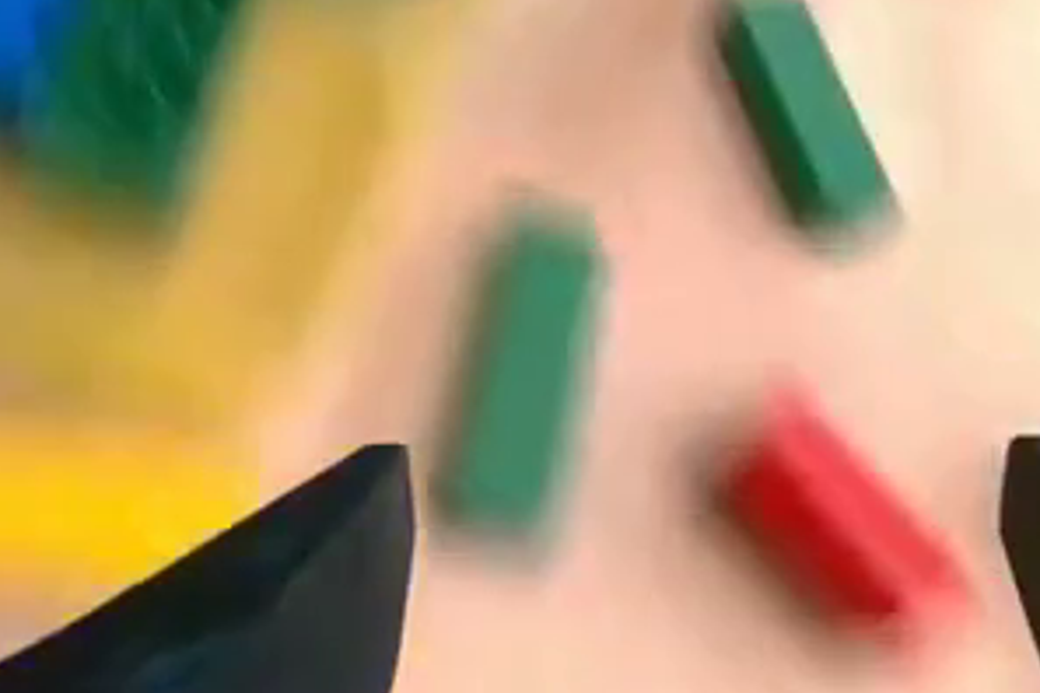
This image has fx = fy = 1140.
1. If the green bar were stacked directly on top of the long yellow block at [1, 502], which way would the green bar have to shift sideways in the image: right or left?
left
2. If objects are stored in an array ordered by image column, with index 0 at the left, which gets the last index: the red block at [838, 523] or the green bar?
the red block
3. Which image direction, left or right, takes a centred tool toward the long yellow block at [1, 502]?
left
